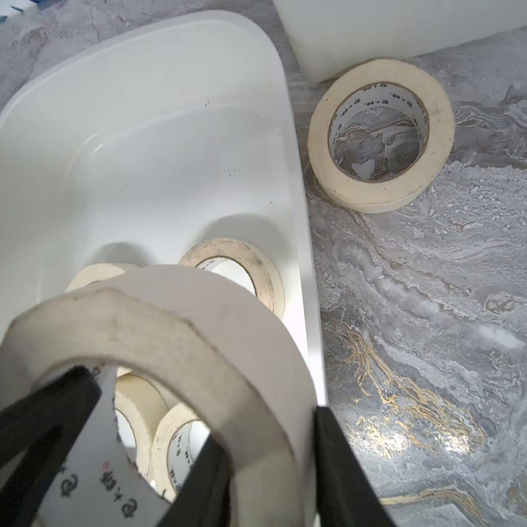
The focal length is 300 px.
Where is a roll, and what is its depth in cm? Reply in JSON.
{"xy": [386, 83], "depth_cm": 25.1}
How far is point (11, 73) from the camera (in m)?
0.437
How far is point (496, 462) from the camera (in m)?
0.244
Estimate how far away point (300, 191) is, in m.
0.209
